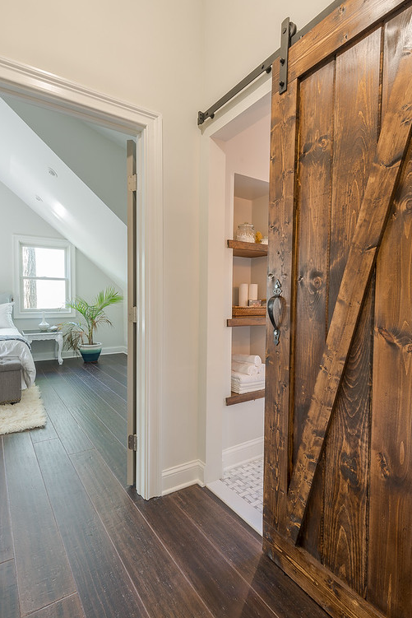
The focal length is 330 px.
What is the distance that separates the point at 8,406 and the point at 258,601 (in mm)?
3037

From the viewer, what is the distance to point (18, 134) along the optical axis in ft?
12.5

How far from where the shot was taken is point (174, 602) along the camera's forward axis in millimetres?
1178

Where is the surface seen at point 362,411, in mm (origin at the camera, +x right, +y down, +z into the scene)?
(512, 336, 1068)

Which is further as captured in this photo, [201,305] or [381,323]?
[201,305]

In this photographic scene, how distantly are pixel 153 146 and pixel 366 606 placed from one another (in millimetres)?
2139

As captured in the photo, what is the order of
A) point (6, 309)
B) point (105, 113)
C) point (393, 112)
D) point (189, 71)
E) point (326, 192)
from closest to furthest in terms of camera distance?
point (393, 112)
point (326, 192)
point (105, 113)
point (189, 71)
point (6, 309)

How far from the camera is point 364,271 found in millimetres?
1047

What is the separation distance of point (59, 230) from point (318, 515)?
6090mm

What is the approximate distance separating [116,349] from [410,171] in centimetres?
607

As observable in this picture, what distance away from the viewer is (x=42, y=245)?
5973 millimetres

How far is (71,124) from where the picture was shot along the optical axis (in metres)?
3.37

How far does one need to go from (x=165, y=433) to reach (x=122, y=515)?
0.46 meters

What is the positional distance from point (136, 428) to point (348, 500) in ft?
3.97

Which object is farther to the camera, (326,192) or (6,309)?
(6,309)

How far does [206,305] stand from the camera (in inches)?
77.4

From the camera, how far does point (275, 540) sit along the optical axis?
1.38m

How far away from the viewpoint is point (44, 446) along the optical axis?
96.0 inches

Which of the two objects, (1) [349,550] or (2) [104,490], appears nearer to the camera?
(1) [349,550]

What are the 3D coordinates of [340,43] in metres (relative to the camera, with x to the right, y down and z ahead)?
(0.45, -0.89, 1.14)

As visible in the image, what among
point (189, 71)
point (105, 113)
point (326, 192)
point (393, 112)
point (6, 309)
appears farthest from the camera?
point (6, 309)

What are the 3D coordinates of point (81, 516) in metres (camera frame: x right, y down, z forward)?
(-0.65, 1.08, 1.66)

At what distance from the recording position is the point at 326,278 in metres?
1.19
